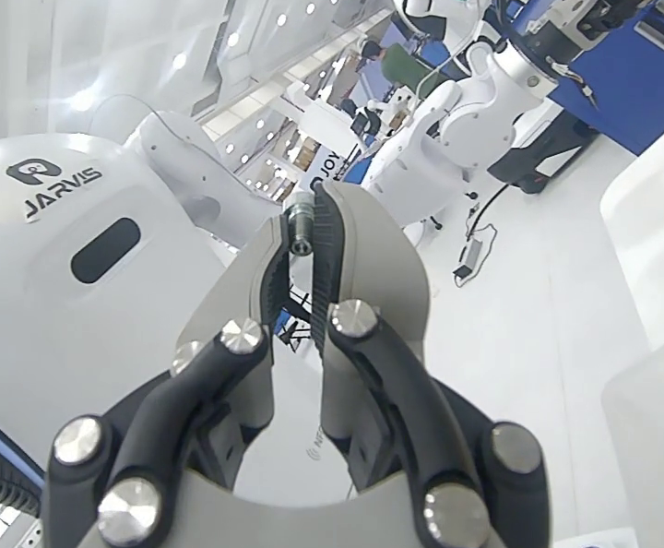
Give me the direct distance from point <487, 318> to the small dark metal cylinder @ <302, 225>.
2.38 m
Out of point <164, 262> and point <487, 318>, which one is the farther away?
point <487, 318>
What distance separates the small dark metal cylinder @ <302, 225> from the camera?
0.12 m
